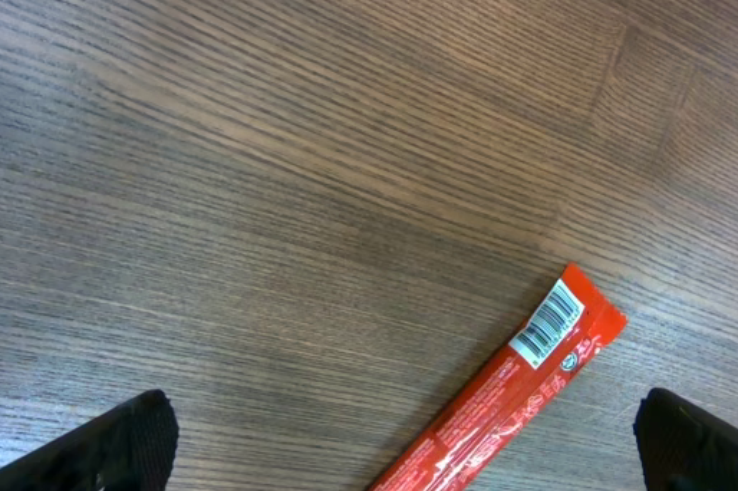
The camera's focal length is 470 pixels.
the barcode strip seen at [559, 312] lateral offset (m; count left as positive):
-0.058
tool tip to the barcode strip seen at [559, 312] along axis (m):
0.078
